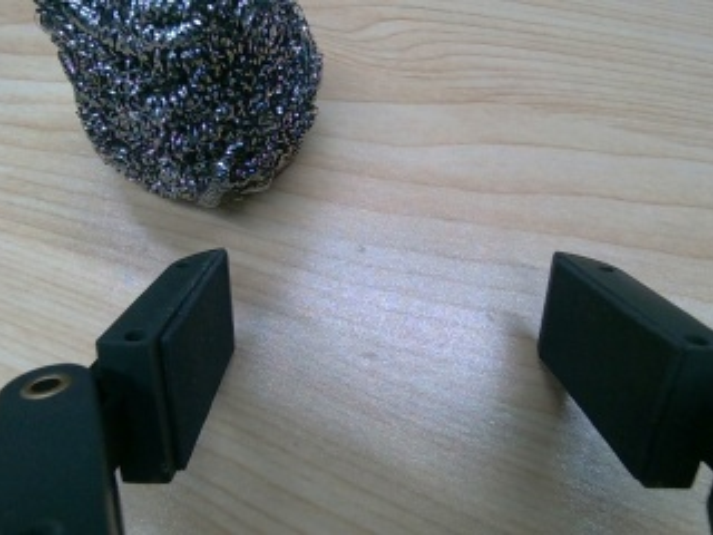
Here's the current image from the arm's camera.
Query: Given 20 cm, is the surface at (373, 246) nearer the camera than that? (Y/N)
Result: Y
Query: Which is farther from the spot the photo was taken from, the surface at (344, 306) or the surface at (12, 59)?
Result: the surface at (12, 59)
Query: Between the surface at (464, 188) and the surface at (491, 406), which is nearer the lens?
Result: the surface at (491, 406)
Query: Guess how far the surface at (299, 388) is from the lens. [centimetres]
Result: 10.2 cm
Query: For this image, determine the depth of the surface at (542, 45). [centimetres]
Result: 15.4 cm
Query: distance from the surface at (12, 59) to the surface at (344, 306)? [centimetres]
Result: 13.2 cm
